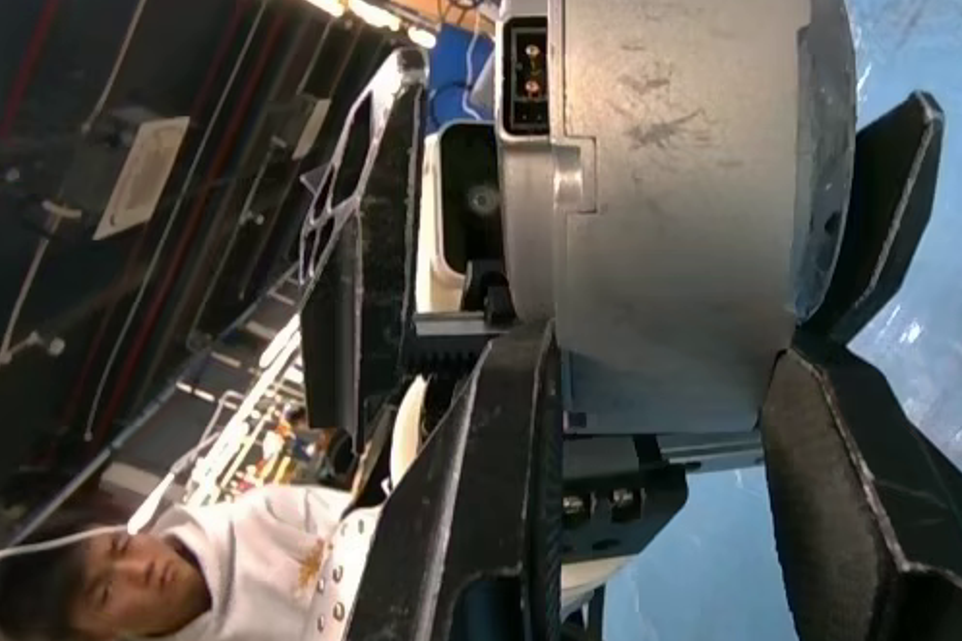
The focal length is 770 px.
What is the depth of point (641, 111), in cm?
8.2
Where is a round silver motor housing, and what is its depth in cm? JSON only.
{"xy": [678, 134], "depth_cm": 8.3}
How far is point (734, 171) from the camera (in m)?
0.083
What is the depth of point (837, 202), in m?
0.097
